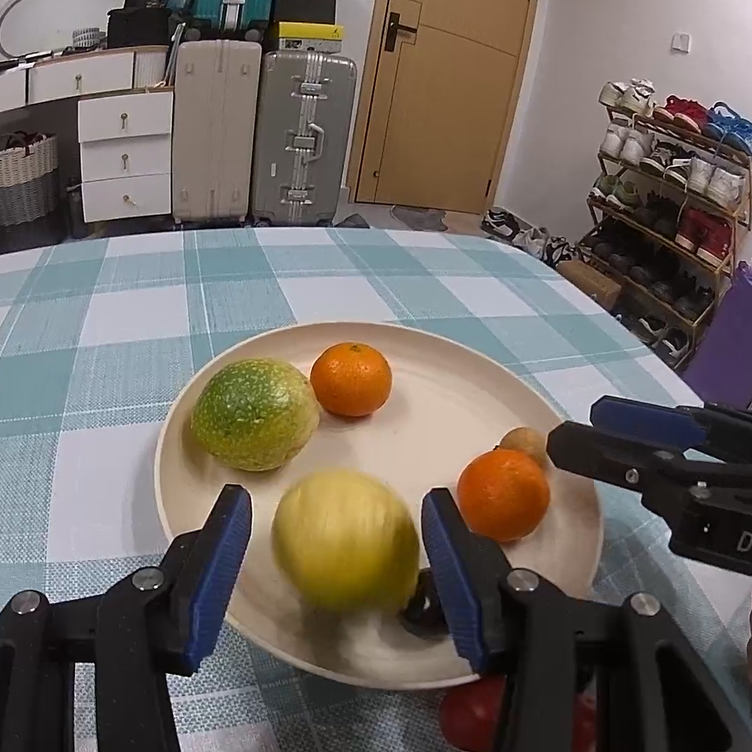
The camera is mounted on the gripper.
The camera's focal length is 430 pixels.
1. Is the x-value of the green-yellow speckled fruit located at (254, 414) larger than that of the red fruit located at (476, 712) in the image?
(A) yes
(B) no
(B)
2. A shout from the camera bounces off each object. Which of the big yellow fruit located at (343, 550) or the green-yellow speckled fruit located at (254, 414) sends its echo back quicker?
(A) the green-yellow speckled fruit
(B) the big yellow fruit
(B)
